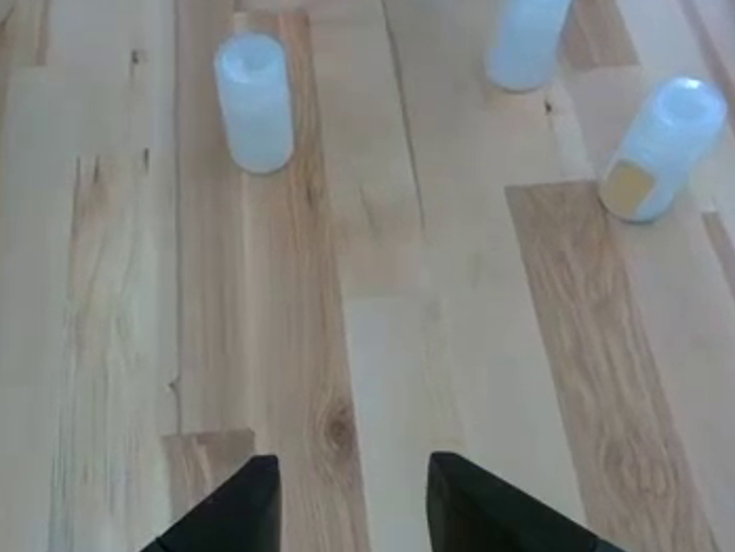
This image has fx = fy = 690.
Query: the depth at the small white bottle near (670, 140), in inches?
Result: About 11.2 inches.
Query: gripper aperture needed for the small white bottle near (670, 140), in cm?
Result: About 3.0 centimeters.
